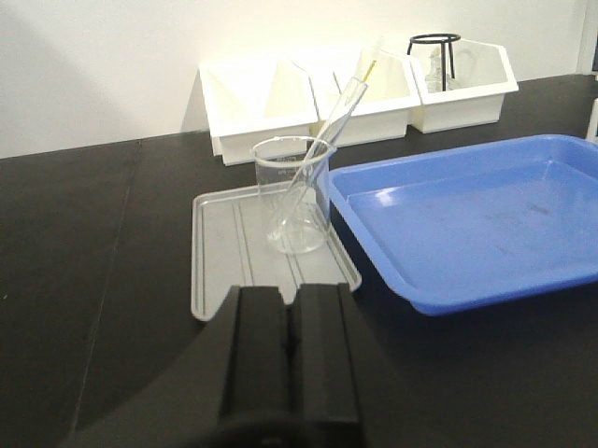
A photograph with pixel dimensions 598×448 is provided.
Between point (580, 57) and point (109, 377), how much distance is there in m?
1.056

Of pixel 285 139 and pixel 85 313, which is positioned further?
pixel 285 139

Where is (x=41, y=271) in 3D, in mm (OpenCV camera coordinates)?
(-248, 68, 467)

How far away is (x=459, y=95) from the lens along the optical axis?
68.4cm

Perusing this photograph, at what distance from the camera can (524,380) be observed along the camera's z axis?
0.967 ft

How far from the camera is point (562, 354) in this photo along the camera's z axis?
1.017 ft

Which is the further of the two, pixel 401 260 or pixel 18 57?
pixel 18 57

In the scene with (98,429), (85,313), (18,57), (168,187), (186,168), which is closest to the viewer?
(98,429)

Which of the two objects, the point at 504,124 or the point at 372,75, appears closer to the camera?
the point at 504,124

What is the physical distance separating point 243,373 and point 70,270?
0.434m

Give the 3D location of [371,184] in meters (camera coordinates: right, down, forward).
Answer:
(0.101, -0.023, 0.545)

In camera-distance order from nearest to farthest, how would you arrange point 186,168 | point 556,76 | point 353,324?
point 353,324 → point 186,168 → point 556,76

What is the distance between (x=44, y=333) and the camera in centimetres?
38.0

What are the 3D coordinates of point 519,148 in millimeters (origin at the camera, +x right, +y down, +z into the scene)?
(286, -68, 568)

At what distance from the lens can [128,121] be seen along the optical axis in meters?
0.826

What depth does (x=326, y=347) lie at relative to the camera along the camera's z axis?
92 millimetres

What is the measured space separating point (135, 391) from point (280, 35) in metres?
0.664

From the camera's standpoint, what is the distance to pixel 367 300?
14.87 inches

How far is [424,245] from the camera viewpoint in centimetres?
44.0

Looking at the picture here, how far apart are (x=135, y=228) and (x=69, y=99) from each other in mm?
386

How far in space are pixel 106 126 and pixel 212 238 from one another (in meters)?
0.450

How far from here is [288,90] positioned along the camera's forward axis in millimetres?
740

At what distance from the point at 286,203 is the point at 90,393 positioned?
0.702ft
